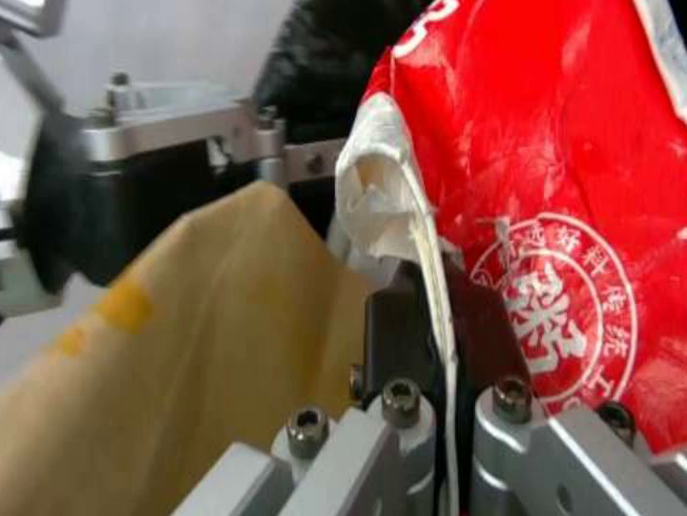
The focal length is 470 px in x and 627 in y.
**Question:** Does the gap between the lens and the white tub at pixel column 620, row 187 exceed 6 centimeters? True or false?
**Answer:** I'd need a view that shows the white tub, and this one doesn't.

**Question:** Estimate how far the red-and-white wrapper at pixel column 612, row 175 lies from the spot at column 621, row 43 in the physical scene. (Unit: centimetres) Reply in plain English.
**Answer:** Looks like 2.7 centimeters.

